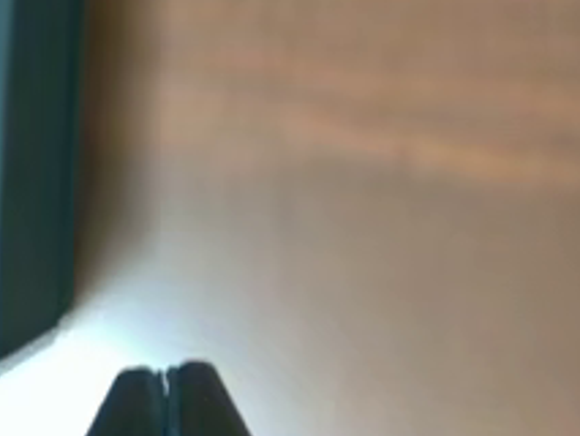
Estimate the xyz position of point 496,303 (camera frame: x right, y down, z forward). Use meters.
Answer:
(0.082, 0.033, 0.384)

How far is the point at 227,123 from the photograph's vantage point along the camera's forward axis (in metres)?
0.387

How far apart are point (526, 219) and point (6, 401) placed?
0.796 feet

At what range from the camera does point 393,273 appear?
0.386m

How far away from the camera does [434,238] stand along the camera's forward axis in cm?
38.4

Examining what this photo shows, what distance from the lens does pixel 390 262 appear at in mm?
386

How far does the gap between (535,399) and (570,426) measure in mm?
16

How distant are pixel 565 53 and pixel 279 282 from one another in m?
0.151

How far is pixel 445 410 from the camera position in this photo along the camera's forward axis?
0.389 metres

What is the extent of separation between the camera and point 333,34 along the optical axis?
38.0 cm

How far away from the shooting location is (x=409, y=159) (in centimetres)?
38.2

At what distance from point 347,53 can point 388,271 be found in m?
0.093

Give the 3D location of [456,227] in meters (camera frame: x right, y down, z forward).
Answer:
(0.067, 0.003, 0.383)

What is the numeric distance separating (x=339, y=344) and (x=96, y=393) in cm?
11.1

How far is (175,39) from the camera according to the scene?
0.386 meters

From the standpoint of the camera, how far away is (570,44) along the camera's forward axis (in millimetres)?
373

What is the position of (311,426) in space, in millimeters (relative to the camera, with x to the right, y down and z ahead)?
(7, 87, 394)

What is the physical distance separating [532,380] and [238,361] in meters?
0.119
